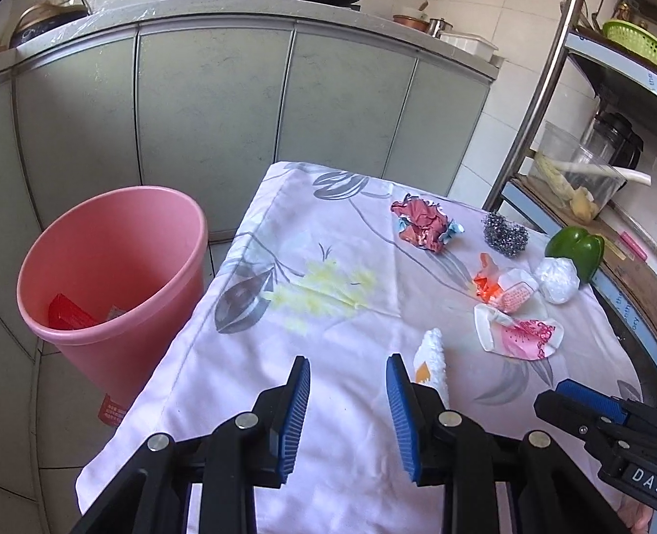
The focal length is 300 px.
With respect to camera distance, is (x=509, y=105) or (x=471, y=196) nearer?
(x=509, y=105)

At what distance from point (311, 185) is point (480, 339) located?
10.69 inches

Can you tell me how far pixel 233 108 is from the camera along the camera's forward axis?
2.263ft

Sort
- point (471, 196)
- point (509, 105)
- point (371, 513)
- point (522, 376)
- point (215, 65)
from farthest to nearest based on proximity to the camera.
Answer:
point (471, 196), point (509, 105), point (215, 65), point (522, 376), point (371, 513)

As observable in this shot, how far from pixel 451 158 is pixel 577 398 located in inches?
45.32

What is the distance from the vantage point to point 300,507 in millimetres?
126

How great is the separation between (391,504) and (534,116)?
27.00 inches

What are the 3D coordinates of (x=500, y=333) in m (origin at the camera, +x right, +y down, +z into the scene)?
(0.159, 0.059, 0.241)

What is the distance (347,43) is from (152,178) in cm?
64.7

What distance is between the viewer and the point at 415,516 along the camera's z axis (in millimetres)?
126

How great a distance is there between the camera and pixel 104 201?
29.6cm

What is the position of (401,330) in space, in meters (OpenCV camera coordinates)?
(0.060, 0.052, 0.239)

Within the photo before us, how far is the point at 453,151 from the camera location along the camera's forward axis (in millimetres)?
1077

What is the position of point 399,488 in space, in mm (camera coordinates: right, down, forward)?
(41, 132, 140)

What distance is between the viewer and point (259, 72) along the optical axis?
64.6 cm

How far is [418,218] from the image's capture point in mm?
312

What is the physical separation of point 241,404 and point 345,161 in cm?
89.7

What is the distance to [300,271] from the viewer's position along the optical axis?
10.56 inches

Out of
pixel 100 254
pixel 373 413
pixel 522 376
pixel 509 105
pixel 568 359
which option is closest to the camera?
pixel 373 413

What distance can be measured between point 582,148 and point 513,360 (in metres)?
0.524

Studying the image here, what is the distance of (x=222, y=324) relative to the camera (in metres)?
0.204

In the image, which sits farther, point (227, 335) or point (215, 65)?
point (215, 65)

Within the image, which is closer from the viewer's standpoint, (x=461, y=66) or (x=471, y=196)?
(x=461, y=66)
